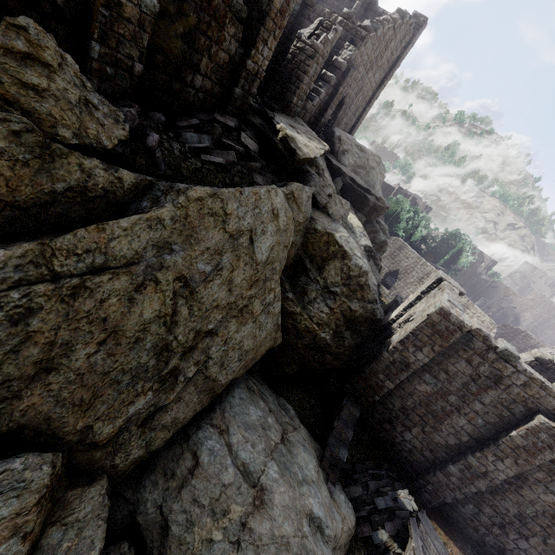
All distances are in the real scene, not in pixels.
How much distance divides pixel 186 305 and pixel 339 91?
1806 cm

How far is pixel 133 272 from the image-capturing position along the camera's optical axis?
17.6 ft

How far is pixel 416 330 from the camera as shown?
440 inches

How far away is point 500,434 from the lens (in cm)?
1079

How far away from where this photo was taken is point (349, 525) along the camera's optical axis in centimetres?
871

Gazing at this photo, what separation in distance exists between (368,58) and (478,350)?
777 inches

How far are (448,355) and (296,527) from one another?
825cm

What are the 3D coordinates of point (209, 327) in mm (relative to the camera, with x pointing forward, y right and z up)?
(7266, -1782, -1306)

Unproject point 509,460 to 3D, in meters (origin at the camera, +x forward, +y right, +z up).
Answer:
(10.59, 8.86, -7.00)

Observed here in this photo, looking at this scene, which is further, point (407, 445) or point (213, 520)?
point (407, 445)

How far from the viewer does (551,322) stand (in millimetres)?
67062

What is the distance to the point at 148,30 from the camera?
21.9ft

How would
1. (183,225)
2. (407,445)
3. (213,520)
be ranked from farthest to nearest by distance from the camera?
(407,445)
(213,520)
(183,225)

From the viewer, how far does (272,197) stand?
813cm

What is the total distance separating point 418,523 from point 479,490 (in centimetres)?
370

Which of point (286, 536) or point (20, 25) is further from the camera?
point (286, 536)

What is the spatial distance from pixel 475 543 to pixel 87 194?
1953 cm

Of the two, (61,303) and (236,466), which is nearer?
(61,303)

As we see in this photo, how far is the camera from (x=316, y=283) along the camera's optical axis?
38.1 ft

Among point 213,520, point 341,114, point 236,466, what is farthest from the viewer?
point 341,114

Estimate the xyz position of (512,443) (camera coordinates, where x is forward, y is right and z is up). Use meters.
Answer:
(10.41, 8.83, -6.23)

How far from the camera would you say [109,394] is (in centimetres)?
559

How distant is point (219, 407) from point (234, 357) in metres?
1.72
